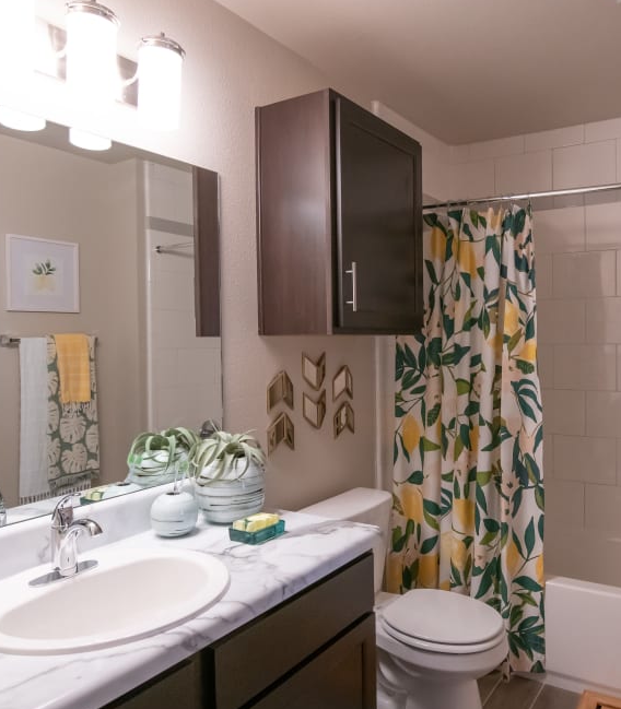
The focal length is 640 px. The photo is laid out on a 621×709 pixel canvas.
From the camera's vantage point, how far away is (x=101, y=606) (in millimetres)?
1301

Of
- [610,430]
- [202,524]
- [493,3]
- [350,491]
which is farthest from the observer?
[610,430]

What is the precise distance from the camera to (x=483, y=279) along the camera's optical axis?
259 cm

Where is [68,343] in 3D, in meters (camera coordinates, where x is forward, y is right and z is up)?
(1.50, -0.57, 0.03)

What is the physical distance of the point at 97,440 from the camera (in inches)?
61.9

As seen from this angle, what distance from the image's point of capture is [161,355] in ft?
5.67

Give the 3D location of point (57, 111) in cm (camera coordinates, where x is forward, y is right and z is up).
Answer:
(149, -59, 56)

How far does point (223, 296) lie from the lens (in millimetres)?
1954

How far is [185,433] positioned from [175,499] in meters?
0.26

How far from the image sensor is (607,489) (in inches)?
120

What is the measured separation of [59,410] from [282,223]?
3.03 feet

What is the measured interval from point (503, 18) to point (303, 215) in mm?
926

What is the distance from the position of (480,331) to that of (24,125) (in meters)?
1.84

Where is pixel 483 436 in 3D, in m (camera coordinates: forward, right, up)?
(2.56, 0.70, -0.33)

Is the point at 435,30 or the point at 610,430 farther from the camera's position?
the point at 610,430

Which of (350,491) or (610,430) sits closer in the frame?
(350,491)

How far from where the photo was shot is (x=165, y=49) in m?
1.63

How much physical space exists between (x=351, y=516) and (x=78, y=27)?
5.32 feet

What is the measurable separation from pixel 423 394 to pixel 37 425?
1.73 m

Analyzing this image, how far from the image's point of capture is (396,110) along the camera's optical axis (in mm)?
2846

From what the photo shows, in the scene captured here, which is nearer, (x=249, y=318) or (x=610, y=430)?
(x=249, y=318)

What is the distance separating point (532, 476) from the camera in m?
2.47

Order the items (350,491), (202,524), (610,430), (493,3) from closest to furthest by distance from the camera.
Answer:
1. (202,524)
2. (493,3)
3. (350,491)
4. (610,430)
